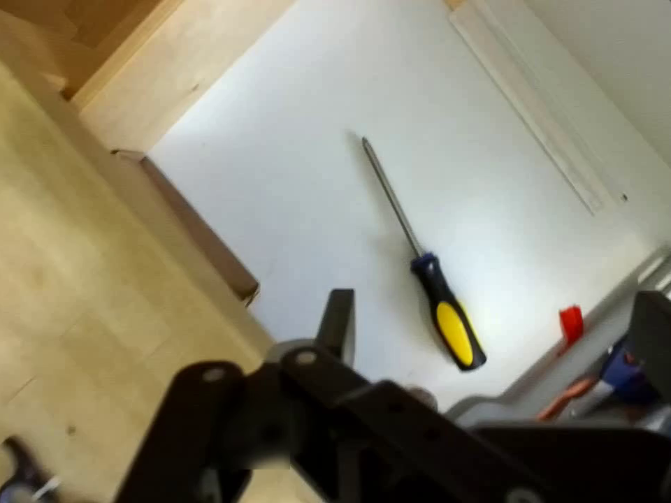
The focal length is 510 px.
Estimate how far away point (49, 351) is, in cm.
23.4
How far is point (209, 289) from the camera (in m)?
0.229
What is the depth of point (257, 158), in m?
0.409
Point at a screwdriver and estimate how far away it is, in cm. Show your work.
Location: (453, 325)
Opposite edges: (363, 145), (474, 368)
Apparent size = √((474 - 363)² + (368 - 145)²) = 249 px
Actual size ≈ 19.2 cm
Distance = focal length × actual size / apparent size = 510 × 19.2 / 249 = 39.3 cm
